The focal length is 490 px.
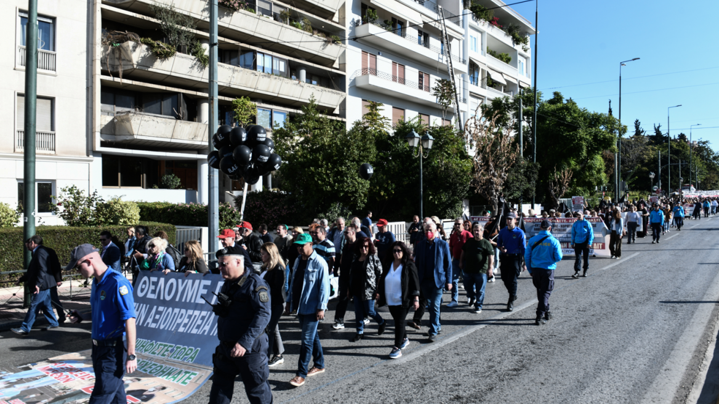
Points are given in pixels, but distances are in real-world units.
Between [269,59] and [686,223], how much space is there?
3221 cm

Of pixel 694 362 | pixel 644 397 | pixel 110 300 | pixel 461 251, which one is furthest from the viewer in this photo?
pixel 461 251

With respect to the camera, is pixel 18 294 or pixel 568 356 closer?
pixel 568 356

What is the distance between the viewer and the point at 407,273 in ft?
21.9

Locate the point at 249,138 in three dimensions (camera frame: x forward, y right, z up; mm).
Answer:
(11680, -2608, 1504)

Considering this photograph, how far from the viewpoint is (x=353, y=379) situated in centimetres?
574

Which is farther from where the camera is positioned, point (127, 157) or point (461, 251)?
point (127, 157)

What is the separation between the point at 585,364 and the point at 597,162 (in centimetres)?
3773

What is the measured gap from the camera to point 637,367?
234 inches

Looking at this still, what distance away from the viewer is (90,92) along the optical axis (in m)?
22.0

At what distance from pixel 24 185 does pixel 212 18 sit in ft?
16.9

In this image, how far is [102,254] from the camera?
372 inches

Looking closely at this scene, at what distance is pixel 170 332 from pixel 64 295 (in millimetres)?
6241

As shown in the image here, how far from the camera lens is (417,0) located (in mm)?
38969

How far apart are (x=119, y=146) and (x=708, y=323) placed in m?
23.9

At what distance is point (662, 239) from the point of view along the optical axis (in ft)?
77.0

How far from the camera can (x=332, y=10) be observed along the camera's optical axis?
32.6m

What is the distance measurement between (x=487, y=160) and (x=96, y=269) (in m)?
26.6

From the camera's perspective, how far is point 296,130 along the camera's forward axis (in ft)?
82.7

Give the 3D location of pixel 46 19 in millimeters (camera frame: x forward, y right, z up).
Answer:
(20547, -12998, 7579)

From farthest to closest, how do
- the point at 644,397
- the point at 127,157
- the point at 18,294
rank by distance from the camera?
the point at 127,157, the point at 18,294, the point at 644,397

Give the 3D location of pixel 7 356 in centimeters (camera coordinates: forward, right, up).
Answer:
(689, -491, -215)

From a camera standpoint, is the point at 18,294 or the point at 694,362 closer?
the point at 694,362
